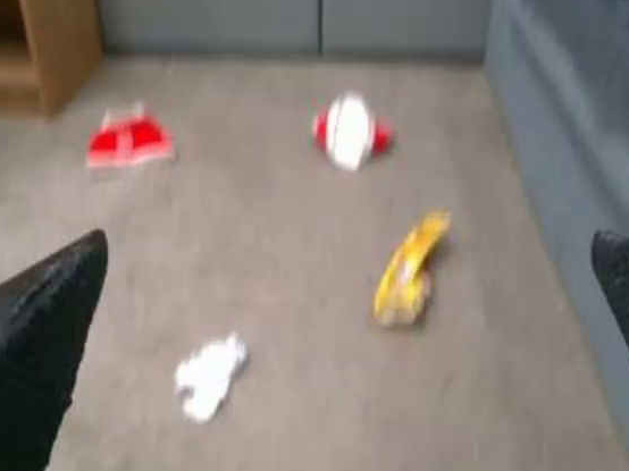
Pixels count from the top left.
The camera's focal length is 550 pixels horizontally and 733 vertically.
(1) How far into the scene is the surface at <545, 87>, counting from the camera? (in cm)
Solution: About 80.5 centimetres.
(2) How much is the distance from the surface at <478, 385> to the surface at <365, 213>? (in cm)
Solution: About 31.9 centimetres.
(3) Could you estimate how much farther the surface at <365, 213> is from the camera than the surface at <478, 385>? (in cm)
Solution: About 25.5 centimetres.
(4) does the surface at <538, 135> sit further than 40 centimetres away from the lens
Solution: Yes.
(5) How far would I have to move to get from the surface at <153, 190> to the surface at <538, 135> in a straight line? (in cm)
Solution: About 62.2 centimetres.
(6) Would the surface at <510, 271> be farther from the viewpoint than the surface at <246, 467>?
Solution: Yes.
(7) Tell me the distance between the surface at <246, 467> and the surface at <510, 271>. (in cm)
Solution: About 44.2 centimetres.
